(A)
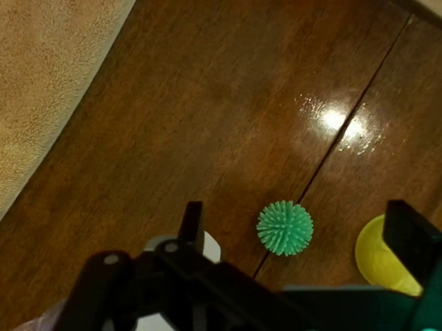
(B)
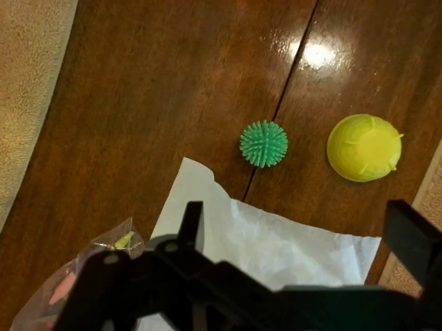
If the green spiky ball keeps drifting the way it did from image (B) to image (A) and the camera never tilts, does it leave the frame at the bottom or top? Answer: bottom
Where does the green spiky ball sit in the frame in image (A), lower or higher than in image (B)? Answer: lower
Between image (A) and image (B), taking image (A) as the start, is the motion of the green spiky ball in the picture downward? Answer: no
